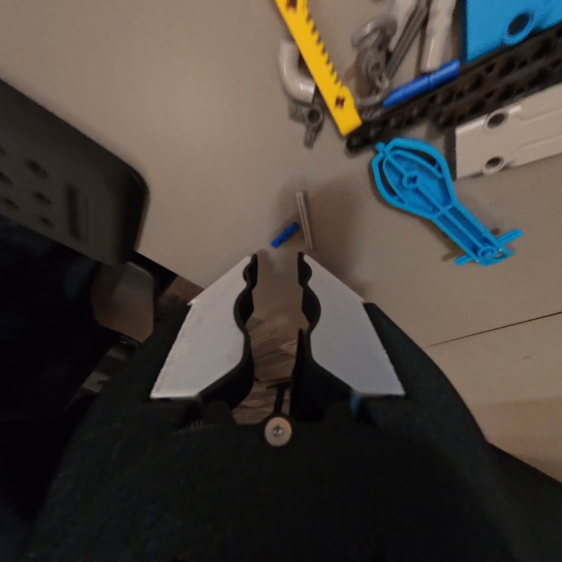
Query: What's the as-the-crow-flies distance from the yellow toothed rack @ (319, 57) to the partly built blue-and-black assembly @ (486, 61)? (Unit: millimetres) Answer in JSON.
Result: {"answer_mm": 54}
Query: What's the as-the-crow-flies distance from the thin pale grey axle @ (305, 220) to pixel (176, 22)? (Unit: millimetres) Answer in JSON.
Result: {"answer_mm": 96}
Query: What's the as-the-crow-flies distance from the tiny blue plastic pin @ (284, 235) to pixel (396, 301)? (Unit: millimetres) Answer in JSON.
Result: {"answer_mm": 101}
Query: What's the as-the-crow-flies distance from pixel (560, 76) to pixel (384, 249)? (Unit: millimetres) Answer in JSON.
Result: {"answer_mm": 88}
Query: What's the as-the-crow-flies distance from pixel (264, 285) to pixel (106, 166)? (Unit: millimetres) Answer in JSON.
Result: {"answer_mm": 127}
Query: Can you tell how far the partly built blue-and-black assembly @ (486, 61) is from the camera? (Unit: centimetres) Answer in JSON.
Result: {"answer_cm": 7.7}
